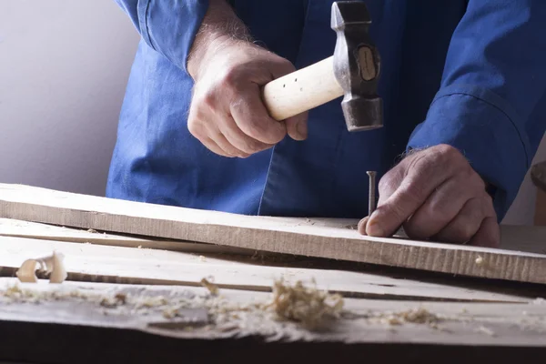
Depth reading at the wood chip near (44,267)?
0.776 m.
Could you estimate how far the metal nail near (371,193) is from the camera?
0.959 m.
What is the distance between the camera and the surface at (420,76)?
1.203 m.
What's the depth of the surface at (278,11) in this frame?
1.160 m.
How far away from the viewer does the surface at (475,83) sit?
1.052 m.
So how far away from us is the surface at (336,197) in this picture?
1.173 m.
